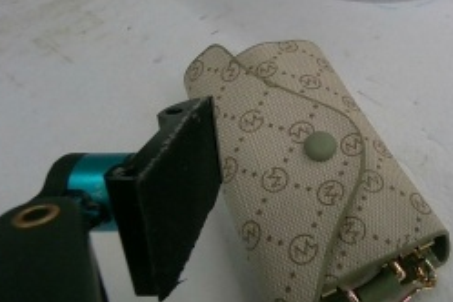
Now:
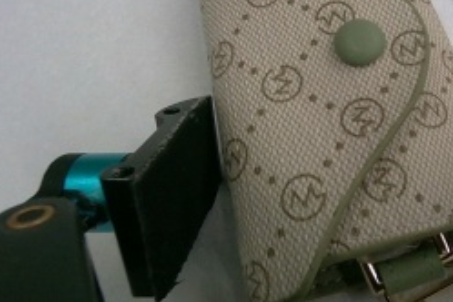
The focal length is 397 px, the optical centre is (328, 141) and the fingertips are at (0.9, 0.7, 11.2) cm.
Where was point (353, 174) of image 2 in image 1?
[331, 229]
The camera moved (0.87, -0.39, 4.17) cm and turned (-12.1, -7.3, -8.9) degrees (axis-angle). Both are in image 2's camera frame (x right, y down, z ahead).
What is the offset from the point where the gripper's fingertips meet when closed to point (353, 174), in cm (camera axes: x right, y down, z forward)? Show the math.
Match in image 1: (331, 229)
Lens distortion: small
Without the rotation = (331, 229) rotated by (12.1, 7.3, 8.9) degrees = (374, 148)
Disparity in y = 148 − 174 = -26 px
Pixels from centre = 148 − 141 = 7 px
Depth = (focal length × move down − pixels from centre × move ahead) ÷ disparity = (397 × (-0.39) − 7 × 4.17) ÷ (-26) = (-154.83 − 29.19) ÷ (-26) = -184.02 ÷ (-26) = 7.1 cm
Right of the camera = (x − centre x) × depth ÷ focal length = (353 − 328) × 7.1 ÷ 397 = 0.4 cm
Down from the camera = (y − centre y) × depth ÷ focal length = (174 − 141) × 7.1 ÷ 397 = 0.6 cm
Offset = (right, down, depth) − fingertips = (0.4, 0.6, 7.1) − (0.9, 0.7, 11.2) = (-0.5, -0.1, -4.1) cm
Would the fingertips close on that exact spot? maybe
